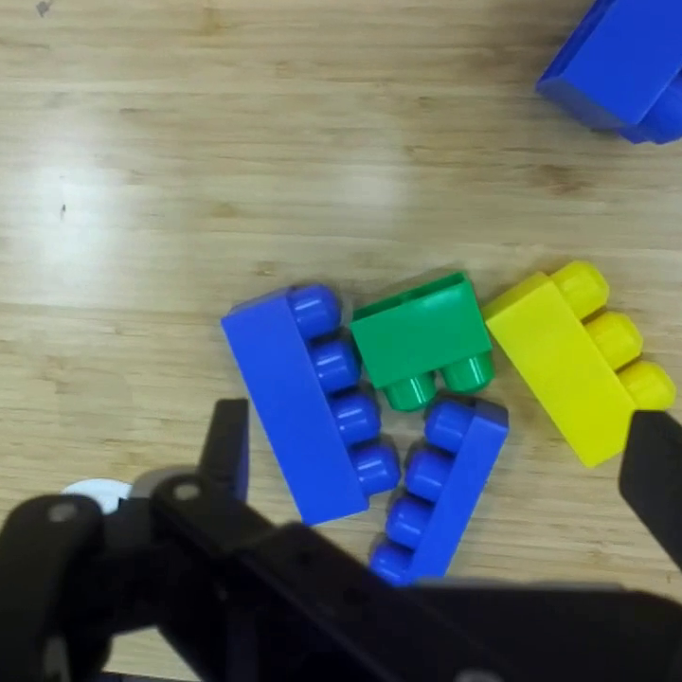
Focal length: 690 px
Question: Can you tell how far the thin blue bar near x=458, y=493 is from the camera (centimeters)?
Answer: I'd say 36.0 cm.

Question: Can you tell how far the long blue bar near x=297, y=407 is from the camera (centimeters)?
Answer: I'd say 35.7 cm.

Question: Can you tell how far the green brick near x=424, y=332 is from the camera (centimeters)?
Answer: I'd say 34.4 cm.

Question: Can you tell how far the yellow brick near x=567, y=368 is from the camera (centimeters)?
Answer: I'd say 34.0 cm.

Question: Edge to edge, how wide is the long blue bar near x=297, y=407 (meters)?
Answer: Something like 0.056 m.

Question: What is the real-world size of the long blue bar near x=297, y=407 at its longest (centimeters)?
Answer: close to 12.4 cm

